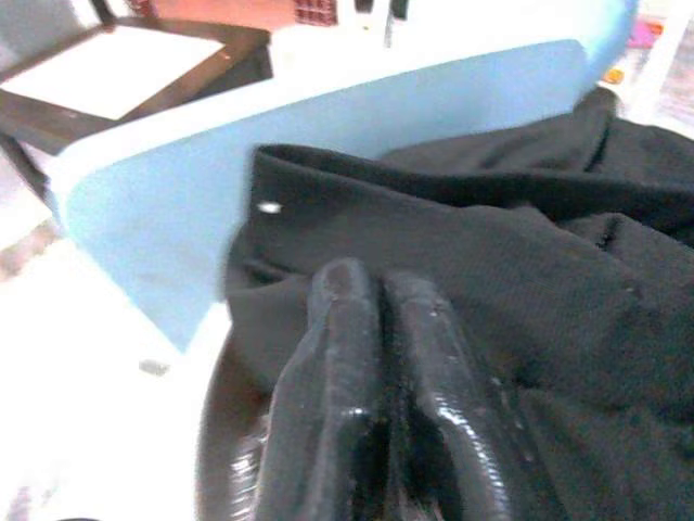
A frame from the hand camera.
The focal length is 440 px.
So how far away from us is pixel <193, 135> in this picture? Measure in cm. About 23.8 cm
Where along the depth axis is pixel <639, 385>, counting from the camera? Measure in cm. About 9.1 cm
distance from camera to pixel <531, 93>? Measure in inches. About 11.9 in
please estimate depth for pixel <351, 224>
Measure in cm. About 12.1 cm
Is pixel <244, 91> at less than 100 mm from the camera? No
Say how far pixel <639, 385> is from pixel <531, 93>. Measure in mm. About 263 mm
